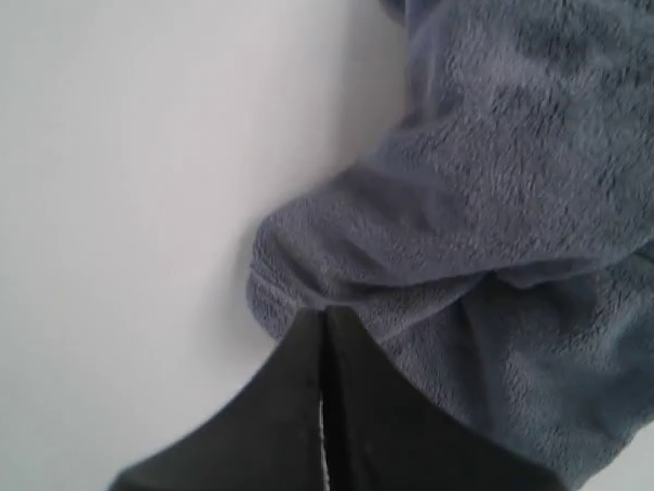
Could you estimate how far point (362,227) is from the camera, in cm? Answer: About 26.0 centimetres.
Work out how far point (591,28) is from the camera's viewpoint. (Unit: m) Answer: Roughly 0.206 metres from the viewpoint.
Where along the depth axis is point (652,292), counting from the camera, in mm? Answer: It's about 238 millimetres away.
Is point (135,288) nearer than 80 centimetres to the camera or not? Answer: yes
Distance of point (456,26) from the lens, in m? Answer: That's 0.223 metres.
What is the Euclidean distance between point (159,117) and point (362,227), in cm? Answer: ~15.3 centimetres
